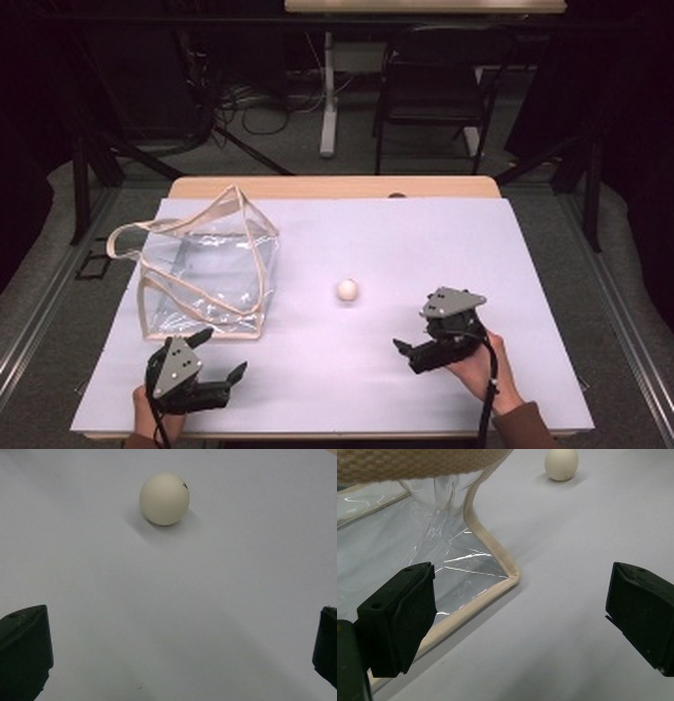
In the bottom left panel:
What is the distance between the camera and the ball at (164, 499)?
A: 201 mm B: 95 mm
A
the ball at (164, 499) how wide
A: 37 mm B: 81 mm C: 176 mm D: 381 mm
A
